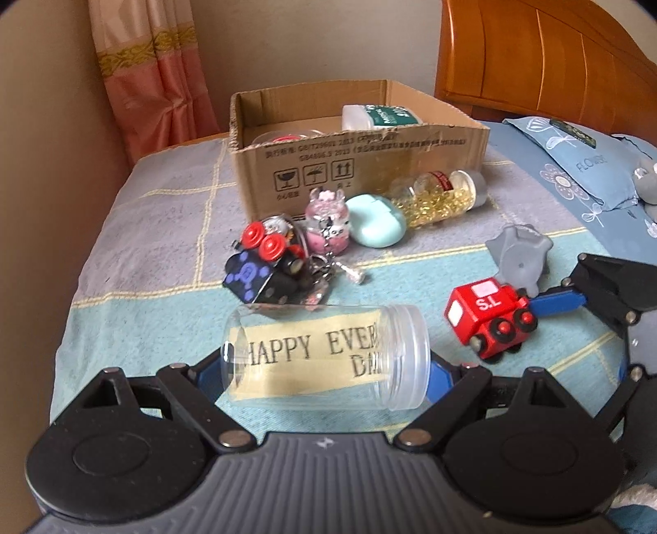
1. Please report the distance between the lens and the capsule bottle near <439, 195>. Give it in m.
0.241 metres
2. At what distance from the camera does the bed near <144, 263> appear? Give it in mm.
235 millimetres
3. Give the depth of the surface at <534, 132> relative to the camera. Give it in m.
0.650 metres
